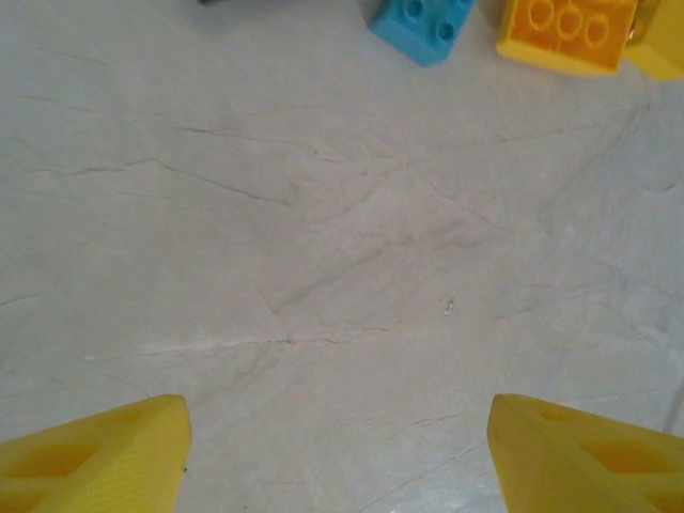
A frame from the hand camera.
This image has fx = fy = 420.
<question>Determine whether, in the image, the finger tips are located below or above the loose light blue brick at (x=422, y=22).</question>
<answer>Below</answer>
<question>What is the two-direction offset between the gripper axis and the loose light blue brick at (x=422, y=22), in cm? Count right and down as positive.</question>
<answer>(3.4, -8.4)</answer>
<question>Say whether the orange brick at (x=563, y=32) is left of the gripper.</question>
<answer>No</answer>
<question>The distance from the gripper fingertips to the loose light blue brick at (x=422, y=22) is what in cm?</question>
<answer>15.2</answer>
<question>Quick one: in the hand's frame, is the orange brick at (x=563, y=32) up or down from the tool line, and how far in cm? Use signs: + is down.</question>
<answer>-8.1</answer>
